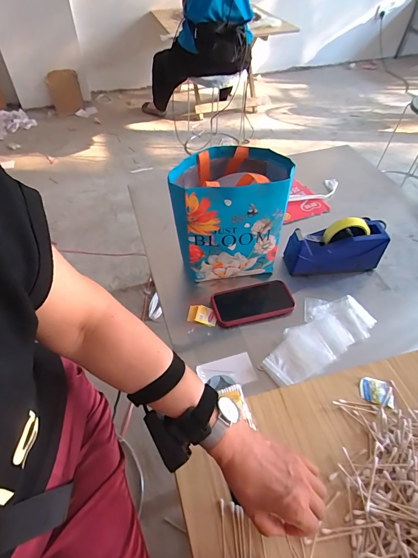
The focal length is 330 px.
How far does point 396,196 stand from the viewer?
0.996m

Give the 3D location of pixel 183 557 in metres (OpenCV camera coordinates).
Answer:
(-0.066, 0.676, 0.820)

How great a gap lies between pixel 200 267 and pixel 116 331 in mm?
386

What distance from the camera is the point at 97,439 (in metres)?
0.429

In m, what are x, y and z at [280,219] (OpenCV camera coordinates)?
(0.143, -0.123, 0.679)

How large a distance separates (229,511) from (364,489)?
0.180 metres

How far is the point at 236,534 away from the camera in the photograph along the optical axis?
42.7cm

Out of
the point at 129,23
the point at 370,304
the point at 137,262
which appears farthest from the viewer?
the point at 129,23

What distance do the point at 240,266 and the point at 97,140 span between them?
186.0cm

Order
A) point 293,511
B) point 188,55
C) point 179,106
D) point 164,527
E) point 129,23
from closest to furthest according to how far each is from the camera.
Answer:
point 293,511
point 164,527
point 188,55
point 129,23
point 179,106

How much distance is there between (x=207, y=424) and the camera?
1.211 feet

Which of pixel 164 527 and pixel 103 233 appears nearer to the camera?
pixel 164 527

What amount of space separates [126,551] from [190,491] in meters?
0.102

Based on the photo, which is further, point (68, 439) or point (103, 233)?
point (103, 233)

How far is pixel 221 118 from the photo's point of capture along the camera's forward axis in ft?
7.675

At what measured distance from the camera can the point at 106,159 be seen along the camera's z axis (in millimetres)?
2038

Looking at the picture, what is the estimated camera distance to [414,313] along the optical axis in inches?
28.79

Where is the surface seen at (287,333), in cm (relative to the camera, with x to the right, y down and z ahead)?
(15.6, 10.7, 67.9)

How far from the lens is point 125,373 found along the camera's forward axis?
1.200ft

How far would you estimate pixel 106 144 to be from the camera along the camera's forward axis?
2.105 meters

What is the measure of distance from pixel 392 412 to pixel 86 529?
45.7 cm

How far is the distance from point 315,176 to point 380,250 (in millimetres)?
499
